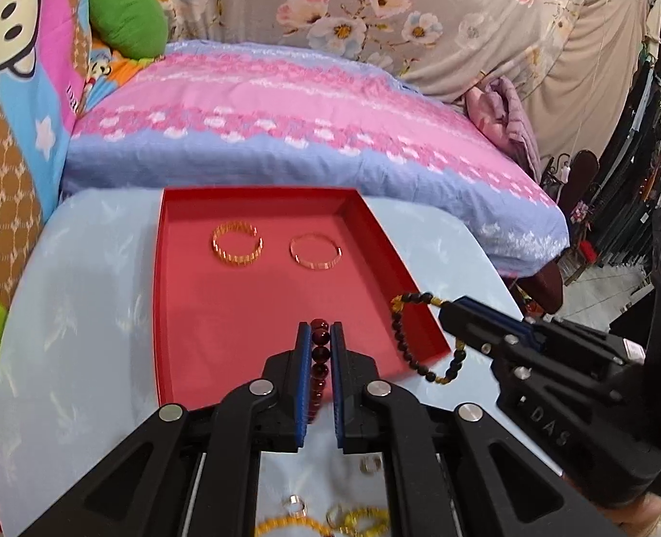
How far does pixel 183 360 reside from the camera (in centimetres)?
22.1

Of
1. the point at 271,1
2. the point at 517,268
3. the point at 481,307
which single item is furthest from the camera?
the point at 271,1

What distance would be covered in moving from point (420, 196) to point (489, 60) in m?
0.960

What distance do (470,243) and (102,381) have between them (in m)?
0.532

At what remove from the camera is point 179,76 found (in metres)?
0.527

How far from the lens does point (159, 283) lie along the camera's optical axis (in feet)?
0.741

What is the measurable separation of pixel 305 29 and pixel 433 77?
21.99 inches

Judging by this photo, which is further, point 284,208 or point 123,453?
point 284,208

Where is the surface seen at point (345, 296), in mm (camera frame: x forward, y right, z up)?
(318, 16, -30)

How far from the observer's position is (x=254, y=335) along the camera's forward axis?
0.258 meters

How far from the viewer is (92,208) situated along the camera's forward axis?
0.287 m

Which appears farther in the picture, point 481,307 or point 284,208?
point 284,208

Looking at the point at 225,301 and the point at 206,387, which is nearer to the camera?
the point at 206,387

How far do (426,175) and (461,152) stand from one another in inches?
11.44

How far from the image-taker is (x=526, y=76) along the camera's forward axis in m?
0.877

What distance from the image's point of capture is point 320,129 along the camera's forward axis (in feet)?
1.657

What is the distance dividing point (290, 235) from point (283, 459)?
0.813 ft

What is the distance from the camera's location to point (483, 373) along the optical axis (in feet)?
0.984

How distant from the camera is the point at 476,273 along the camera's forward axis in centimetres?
41.4

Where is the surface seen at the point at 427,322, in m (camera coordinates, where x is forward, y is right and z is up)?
(0.271, 0.093, -0.053)

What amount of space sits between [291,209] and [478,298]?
281 mm

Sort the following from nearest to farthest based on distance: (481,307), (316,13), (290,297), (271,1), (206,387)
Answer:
(481,307) → (206,387) → (290,297) → (271,1) → (316,13)

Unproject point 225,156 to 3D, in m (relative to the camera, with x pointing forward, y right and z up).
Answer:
(0.387, -0.151, 0.160)
